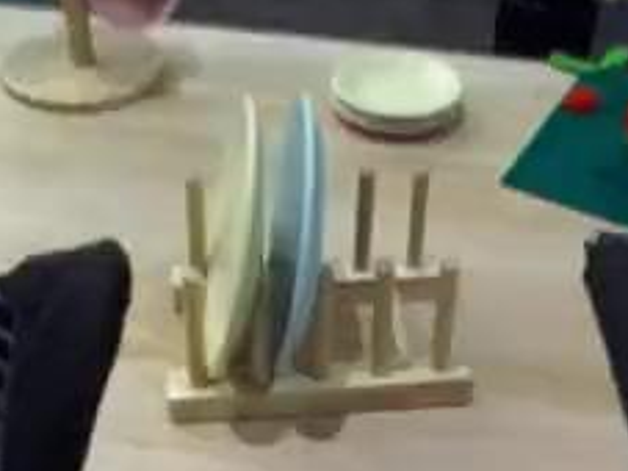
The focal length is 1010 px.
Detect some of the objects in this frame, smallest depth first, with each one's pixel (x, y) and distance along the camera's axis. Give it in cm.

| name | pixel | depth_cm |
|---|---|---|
| light blue plate | [300, 192] | 37.6 |
| cream plate | [236, 228] | 38.6 |

